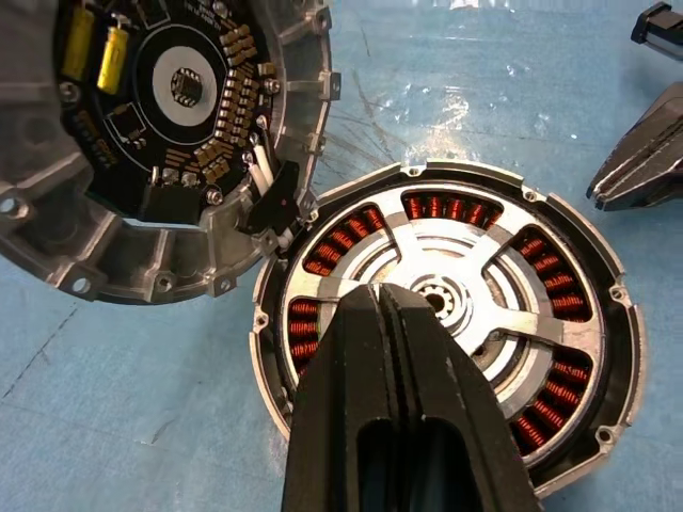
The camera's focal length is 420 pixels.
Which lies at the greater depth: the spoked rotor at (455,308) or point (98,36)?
The spoked rotor at (455,308) sits farther back.

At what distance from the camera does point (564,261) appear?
It's 0.113 m away.

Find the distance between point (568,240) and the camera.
The depth is 0.114 m.

